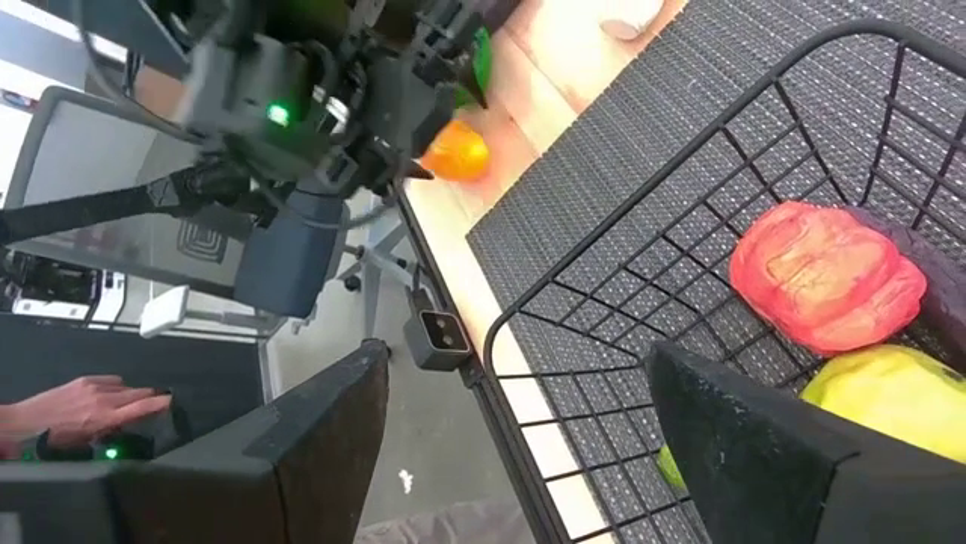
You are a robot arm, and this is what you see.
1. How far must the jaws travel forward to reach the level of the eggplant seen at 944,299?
about 4.1in
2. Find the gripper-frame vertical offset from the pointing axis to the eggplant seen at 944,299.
down: 1.2in
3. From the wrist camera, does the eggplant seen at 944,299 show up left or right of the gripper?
right
